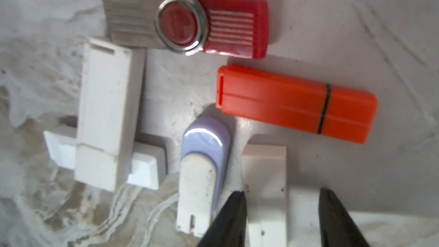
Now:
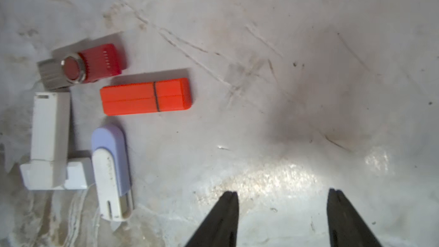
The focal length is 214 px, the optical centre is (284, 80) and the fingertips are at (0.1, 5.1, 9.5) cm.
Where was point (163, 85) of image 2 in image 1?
[341, 101]
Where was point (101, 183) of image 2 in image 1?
[188, 194]
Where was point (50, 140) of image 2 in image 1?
[116, 125]
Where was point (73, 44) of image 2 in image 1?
out of view
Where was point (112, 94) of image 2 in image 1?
[239, 84]
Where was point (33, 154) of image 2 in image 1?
[82, 136]
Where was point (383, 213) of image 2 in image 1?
out of view
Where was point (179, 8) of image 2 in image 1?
out of view
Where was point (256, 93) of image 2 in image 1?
out of view
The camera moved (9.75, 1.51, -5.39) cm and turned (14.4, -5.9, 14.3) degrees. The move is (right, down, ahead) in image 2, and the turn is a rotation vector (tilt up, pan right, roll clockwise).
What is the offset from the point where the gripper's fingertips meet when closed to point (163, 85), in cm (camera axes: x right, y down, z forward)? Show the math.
In image 1: (341, 101)
Lens distortion: small
Corrected for the turn = (341, 101) rotated by (-14.4, 5.9, -14.3) degrees = (380, 140)
Shift in x = 380 - 163 = 217 px
Pixels from centre = 380 - 284 = 96 px
Depth = (focal length * move right - pixels from centre * move ahead) / shift = (214 * 9.75 - 96 * (-5.39)) / 217 = (2086.5 - (-517.44)) / 217 = 2603.94 / 217 = 12.0 cm
Right of the camera = (x - centre x) * depth / focal length = (163 - 284) * 12.0 / 214 = -6.8 cm
Down from the camera = (y - centre y) * depth / focal length = (85 - 80) * 12.0 / 214 = 0.3 cm
Offset = (right, down, depth) - fingertips = (-6.8, 0.3, 12.0) - (0.1, 5.1, 9.5) = (-6.9, -4.8, 2.5) cm
Between the fingers? no
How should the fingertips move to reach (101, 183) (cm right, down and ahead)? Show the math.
In image 1: (188, 194)
Lens distortion: small
Corrected for the turn = (188, 194) rotated by (-14.4, 5.9, -14.3) degrees = (240, 292)
Shift in x = 240 - 101 = 139 px
Pixels from centre = 240 - 284 = -44 px
Depth = (focal length * move right - pixels from centre * move ahead) / shift = (214 * 9.75 - (-44) * (-5.39)) / 139 = (2086.5 - 237.16) / 139 = 1849.34 / 139 = 13.3 cm
Right of the camera: about -11.4 cm
Down from the camera: about 5.9 cm
Offset = (right, down, depth) - fingertips = (-11.4, 5.9, 13.3) - (0.1, 5.1, 9.5) = (-11.5, 0.8, 3.8) cm
Between the fingers? no
